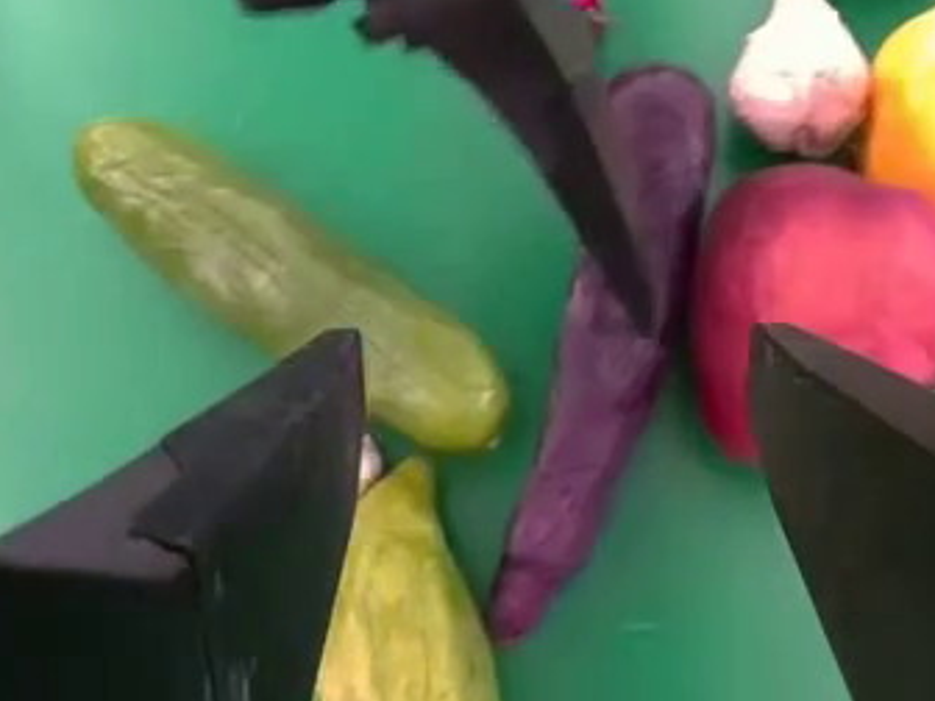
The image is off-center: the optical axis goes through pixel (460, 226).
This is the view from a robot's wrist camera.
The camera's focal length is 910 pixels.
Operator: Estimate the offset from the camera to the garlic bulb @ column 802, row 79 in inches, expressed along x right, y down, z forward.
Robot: [3.9, -1.6, 10.2]
